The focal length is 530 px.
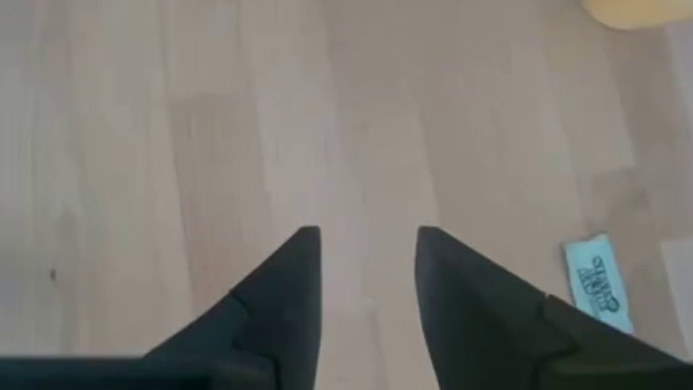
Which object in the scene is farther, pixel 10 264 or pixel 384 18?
pixel 384 18

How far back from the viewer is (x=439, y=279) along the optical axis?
0.290ft

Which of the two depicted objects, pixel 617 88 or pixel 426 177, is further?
pixel 617 88

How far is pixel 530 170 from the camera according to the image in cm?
32.0

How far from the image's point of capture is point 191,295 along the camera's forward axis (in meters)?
0.257

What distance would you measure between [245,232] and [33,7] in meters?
0.161

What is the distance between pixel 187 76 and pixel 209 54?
1.8cm

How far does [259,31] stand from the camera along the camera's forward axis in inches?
11.32

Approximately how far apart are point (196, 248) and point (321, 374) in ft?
0.294

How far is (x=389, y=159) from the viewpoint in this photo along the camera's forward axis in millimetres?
297

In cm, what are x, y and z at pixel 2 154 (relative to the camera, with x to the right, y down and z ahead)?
(-16.8, -2.0, 24.2)

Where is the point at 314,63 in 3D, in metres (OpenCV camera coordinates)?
(-0.018, -0.074, 0.293)

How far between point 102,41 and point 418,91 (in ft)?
0.580

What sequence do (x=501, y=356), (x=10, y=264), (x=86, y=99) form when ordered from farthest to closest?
(x=86, y=99) > (x=10, y=264) > (x=501, y=356)

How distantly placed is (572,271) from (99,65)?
11.31 inches

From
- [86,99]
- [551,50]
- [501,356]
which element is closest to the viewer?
[501,356]

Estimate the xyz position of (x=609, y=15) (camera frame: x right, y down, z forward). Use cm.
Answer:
(16.8, -11.6, 34.2)

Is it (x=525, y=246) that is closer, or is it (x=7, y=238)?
(x=7, y=238)

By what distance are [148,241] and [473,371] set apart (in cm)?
21.3

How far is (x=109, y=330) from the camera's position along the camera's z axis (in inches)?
9.61

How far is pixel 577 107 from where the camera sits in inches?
13.24

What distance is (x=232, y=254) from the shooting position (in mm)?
265

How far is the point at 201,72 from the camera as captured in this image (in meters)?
0.275
